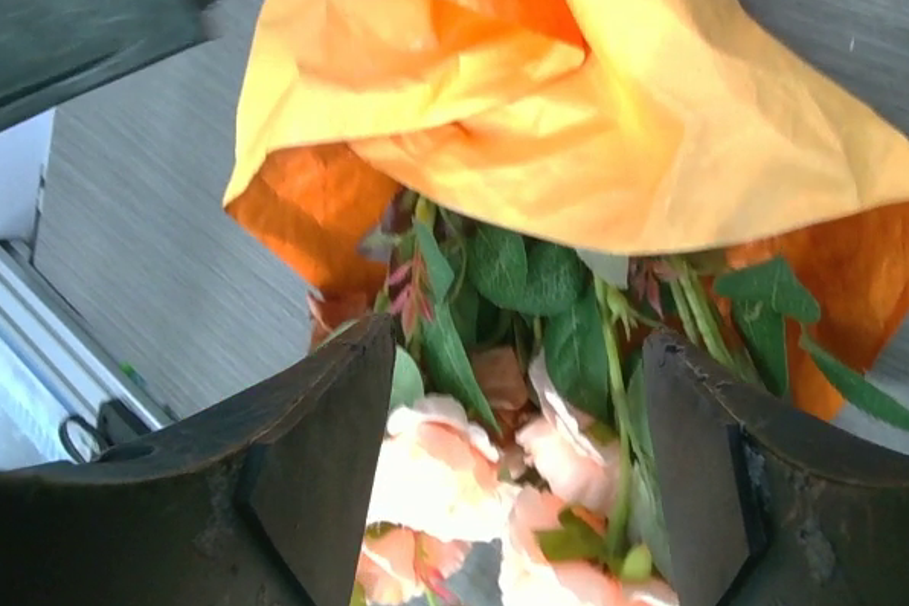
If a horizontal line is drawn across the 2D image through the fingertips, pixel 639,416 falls below it.
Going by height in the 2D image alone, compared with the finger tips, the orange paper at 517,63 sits higher.
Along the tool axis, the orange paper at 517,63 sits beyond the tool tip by 10.4 cm.
